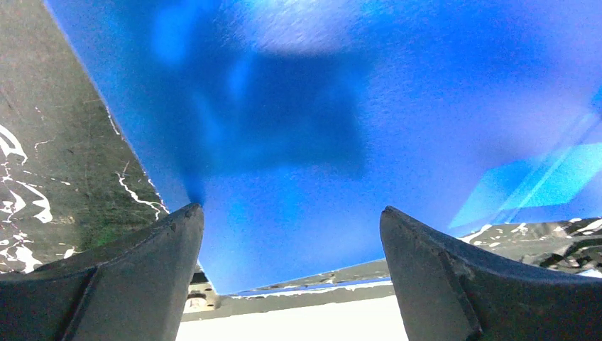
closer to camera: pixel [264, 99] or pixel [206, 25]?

The closer one is pixel [206, 25].

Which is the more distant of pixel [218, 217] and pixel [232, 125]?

My answer is pixel [218, 217].

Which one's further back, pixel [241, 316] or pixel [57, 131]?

The more distant is pixel [241, 316].

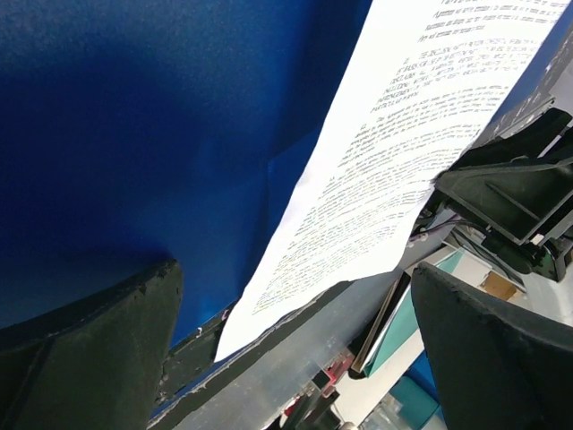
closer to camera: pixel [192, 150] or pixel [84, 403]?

The closer one is pixel [84, 403].

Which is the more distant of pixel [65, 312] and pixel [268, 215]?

My answer is pixel [268, 215].

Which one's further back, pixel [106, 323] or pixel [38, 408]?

The more distant is pixel [106, 323].

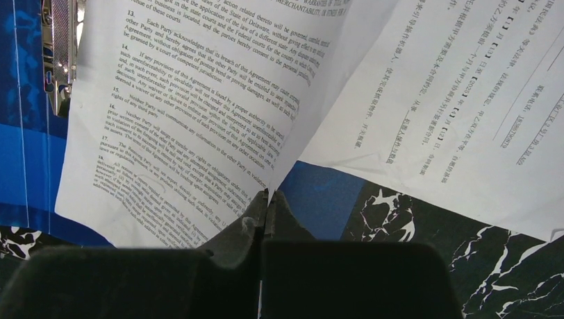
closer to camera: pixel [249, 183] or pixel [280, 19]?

The closer one is pixel [280, 19].

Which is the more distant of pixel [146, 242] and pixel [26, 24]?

My answer is pixel [146, 242].

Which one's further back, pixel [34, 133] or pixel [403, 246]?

The more distant is pixel [34, 133].

